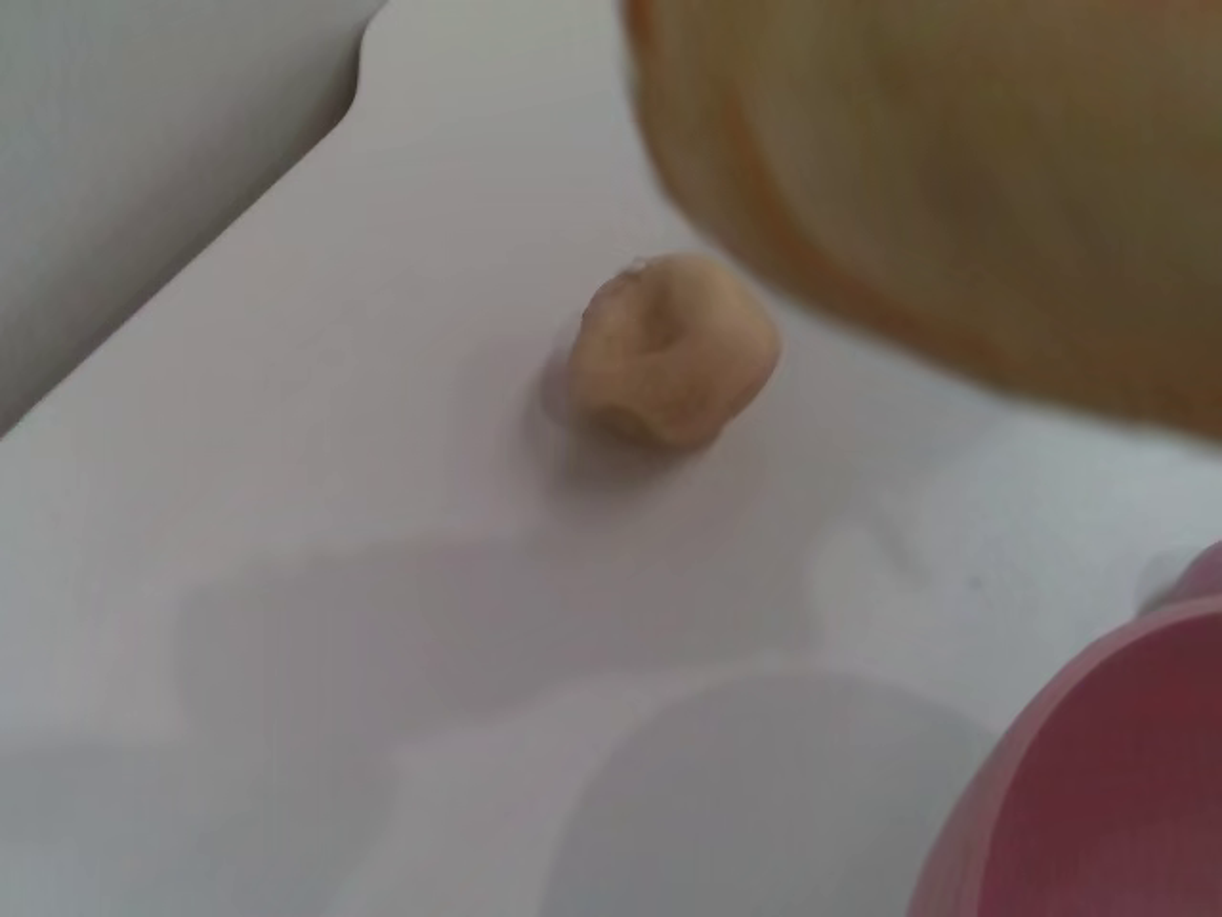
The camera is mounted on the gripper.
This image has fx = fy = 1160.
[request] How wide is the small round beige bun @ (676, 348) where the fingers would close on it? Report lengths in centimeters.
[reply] 5.6 cm
